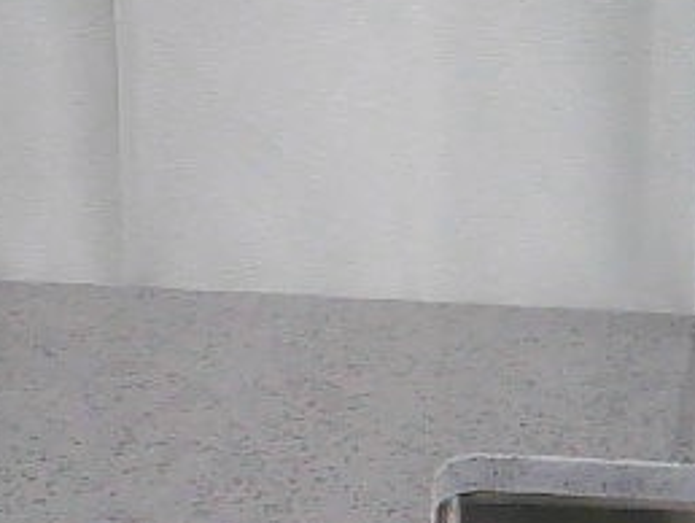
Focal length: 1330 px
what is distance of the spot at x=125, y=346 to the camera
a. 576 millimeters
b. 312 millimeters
a
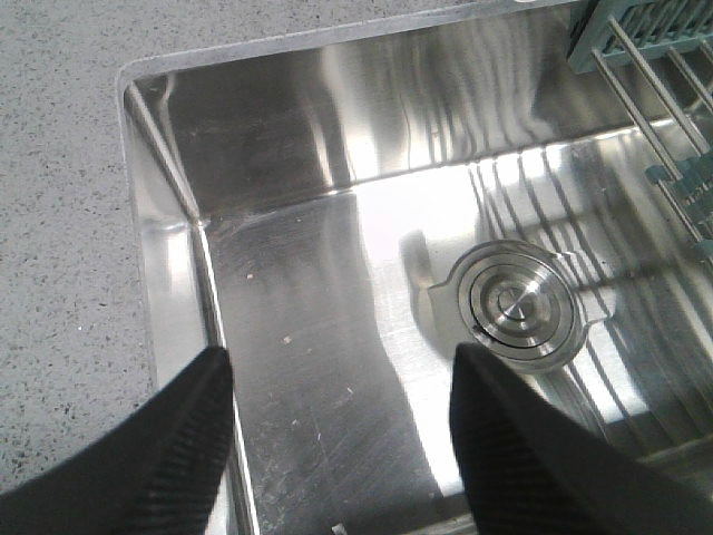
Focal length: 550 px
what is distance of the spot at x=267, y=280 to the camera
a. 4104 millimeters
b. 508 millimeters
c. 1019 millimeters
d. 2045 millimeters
b
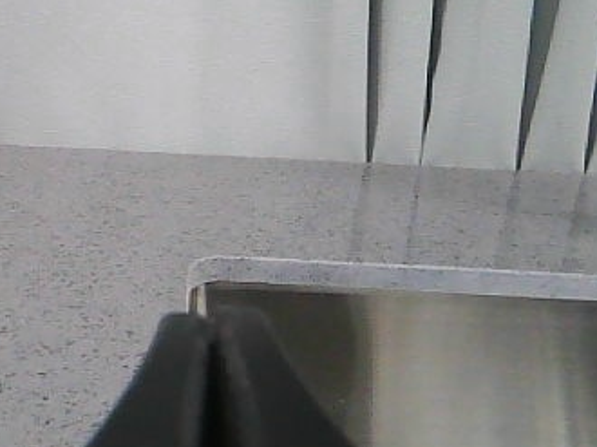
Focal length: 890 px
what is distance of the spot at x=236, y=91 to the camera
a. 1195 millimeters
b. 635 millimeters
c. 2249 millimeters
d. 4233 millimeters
b
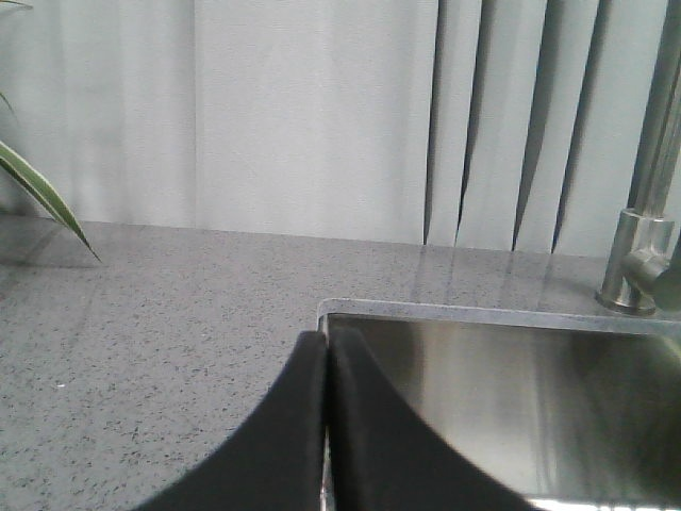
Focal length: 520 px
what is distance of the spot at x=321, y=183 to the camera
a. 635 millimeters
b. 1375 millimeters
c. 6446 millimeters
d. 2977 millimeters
a
